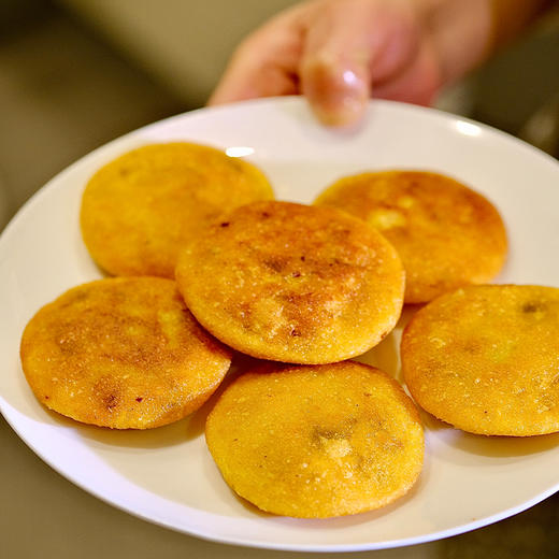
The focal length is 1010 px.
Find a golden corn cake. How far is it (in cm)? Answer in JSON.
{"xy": [292, 283], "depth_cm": 35.2}
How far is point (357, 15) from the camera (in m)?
0.48
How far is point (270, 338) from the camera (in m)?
0.34
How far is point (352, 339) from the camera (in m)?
0.34
